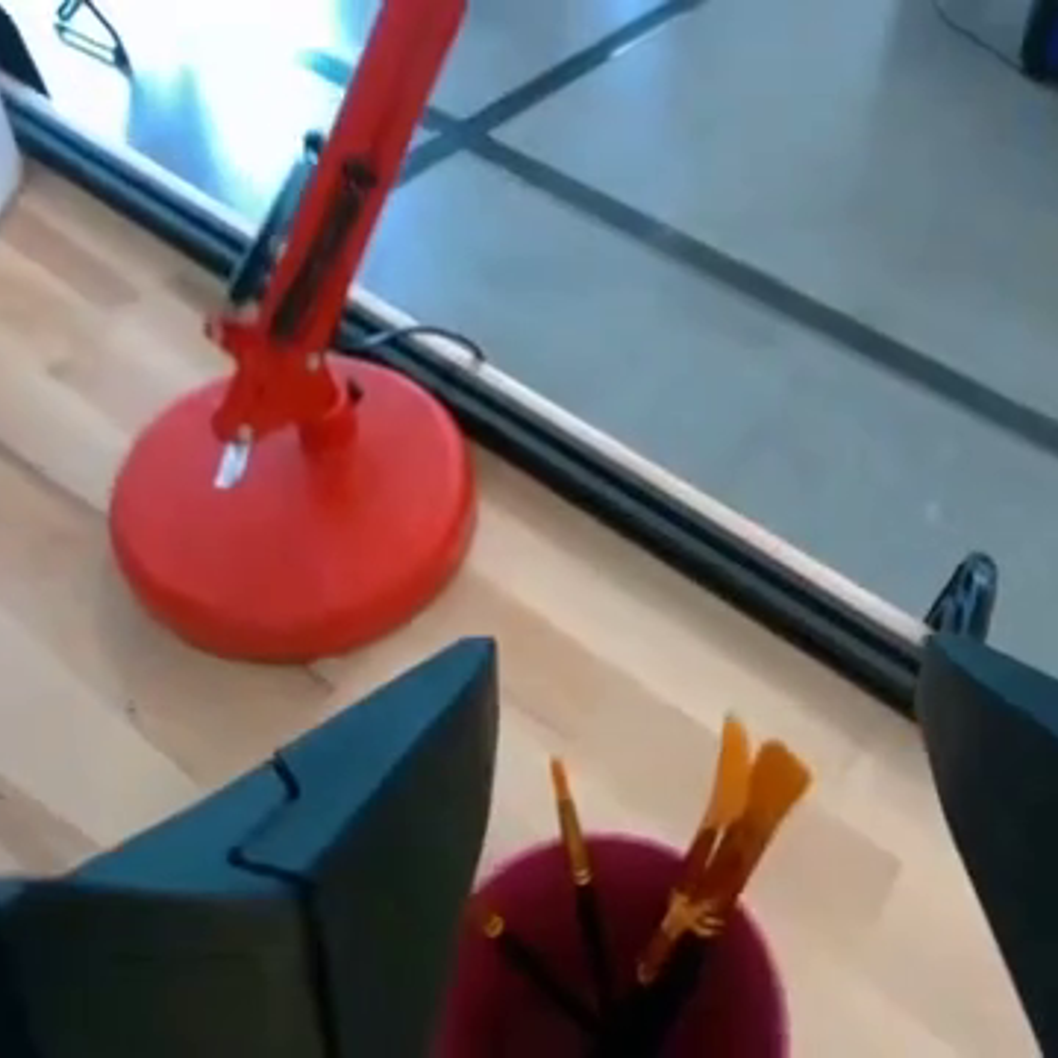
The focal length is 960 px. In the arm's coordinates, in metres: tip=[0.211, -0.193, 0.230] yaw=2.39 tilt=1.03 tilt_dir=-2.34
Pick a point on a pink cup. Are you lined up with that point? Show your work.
Pink cup: at (601, 956)
Where the gripper would land if lowered straight down: (677, 945)
Offset right in the picture ≈ -0.016 m
Offset up in the picture ≈ 0.001 m
Picture right, in the arm's axes = (cos(yaw), sin(yaw)) = (cos(2.39), sin(2.39)) = (-0.731, 0.683)
Picture up, in the arm's axes = (-sin(yaw), cos(yaw)) = (-0.683, -0.731)
Move = offset right · picture right + offset up · picture up = -0.016 · (-0.731, 0.683) + 0.001 · (-0.683, -0.731) = (0.011, -0.012) m
Goal = tip + move = (0.211, -0.193) + (0.011, -0.012) = (0.222, -0.205) m
Distance to move = √(0.011² + (-0.012)²) = 0.016 m
Lined up (within 0.02 m)? 0.016 < 0.02, so yes
